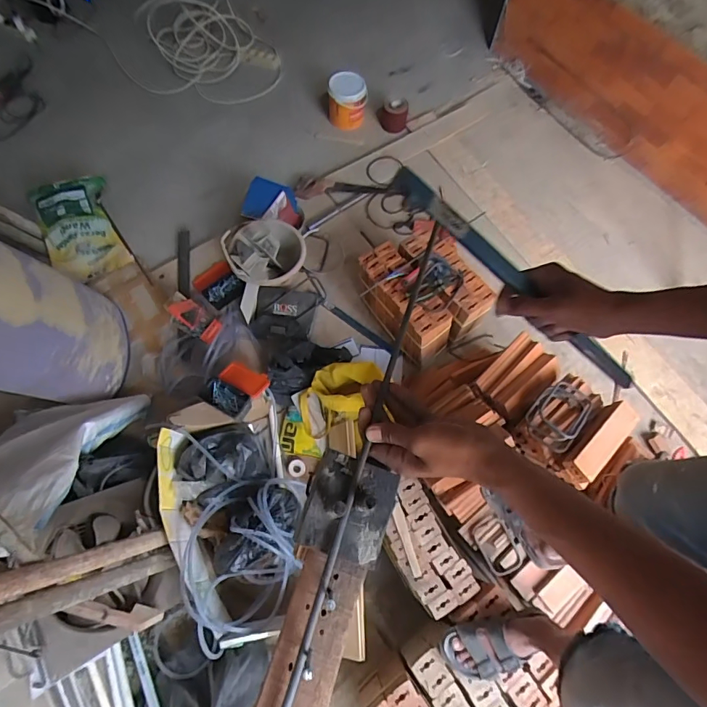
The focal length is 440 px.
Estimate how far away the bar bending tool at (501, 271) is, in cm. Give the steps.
Edge pixels: (395, 176), (628, 389)
Physical span across the view ≈ 35.0 cm
Apparent span = sqrt((628 - 395)^2 + (389 - 176)^2) = 316 px
Depth = focal length * physical span / apparent span = 440 * 35.0 / 316 = 48.7 cm
